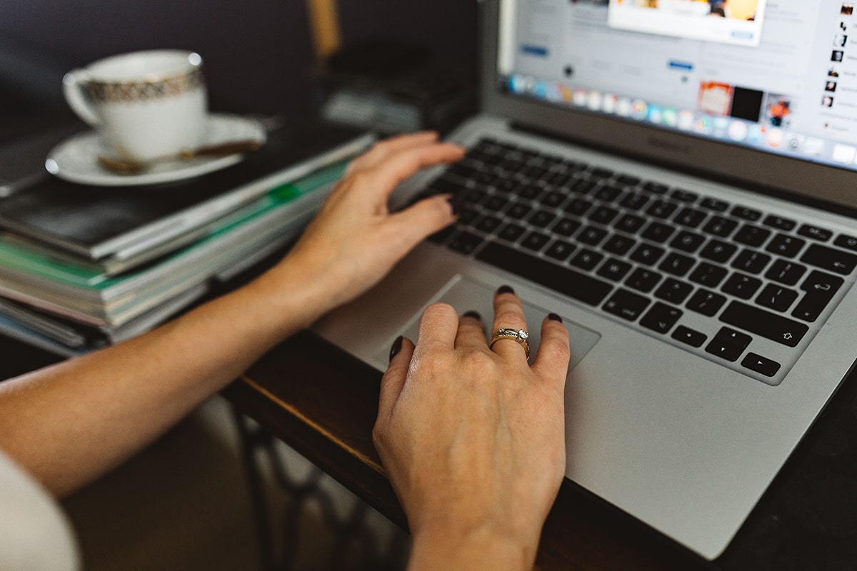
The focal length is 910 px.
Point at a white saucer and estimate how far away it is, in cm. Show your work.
Pixel: (166, 170)
Opposite edges: (48, 170), (266, 138)
Apparent span = √((266 - 48)² + (170 - 138)²) = 220 px
Physical span ≈ 15.2 cm
Distance from the camera = focal length · physical span / apparent span = 910 · 15.2 / 220 = 62.9 cm
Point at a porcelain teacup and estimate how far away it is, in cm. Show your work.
Pixel: (143, 101)
Opposite edges: (64, 93), (206, 110)
Apparent span = √((206 - 64)² + (110 - 93)²) = 143 px
Physical span ≈ 9.7 cm
Distance from the camera = focal length · physical span / apparent span = 910 · 9.7 / 143 = 61.7 cm
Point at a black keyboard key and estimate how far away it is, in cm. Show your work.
Pixel: (547, 273)
Opposite edges: (480, 251), (605, 295)
Apparent span = √((605 - 480)² + (295 - 251)²) = 133 px
Physical span ≈ 7.7 cm
Distance from the camera = focal length · physical span / apparent span = 910 · 7.7 / 133 = 52.7 cm
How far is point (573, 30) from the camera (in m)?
0.607
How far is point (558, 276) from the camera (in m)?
0.526
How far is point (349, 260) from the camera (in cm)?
53.5
